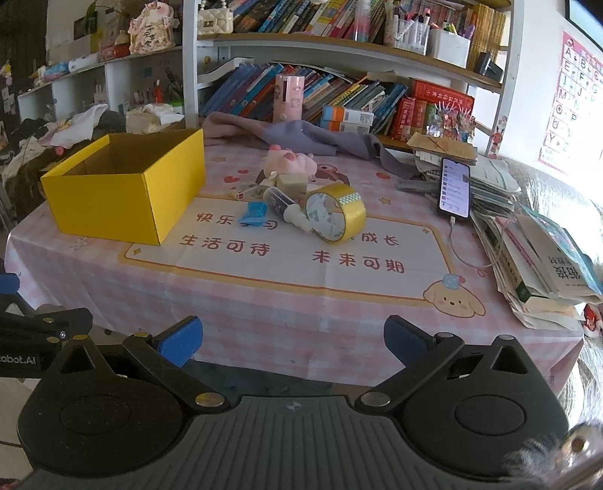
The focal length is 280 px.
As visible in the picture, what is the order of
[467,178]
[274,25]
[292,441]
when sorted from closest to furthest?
[292,441], [467,178], [274,25]

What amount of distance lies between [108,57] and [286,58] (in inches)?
26.95

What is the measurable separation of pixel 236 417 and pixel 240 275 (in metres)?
0.313

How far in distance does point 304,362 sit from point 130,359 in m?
0.347

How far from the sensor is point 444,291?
14.11 inches

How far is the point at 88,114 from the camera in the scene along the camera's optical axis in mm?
689

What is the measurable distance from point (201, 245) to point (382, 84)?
764 mm

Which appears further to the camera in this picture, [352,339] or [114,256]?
[114,256]

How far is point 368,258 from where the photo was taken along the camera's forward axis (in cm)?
40.3

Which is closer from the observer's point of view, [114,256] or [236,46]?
[114,256]

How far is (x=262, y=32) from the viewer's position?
0.652 m

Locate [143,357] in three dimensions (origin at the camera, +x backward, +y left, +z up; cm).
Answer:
(-7.0, 4.3, -3.1)

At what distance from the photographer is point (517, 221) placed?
41.1 centimetres

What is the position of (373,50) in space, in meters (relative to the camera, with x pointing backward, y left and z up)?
(-0.599, -0.220, 0.547)

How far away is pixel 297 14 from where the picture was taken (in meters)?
0.606

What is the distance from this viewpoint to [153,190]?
0.342 meters

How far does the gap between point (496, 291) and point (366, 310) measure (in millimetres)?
239

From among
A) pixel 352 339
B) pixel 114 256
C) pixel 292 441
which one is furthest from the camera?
pixel 114 256

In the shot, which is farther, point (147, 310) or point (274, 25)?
point (274, 25)

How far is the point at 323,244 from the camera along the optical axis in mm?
419

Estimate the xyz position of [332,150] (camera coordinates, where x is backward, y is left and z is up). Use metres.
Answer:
(-0.711, -0.106, 0.268)

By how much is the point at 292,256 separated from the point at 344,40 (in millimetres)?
633

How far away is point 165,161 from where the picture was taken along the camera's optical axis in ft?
1.194
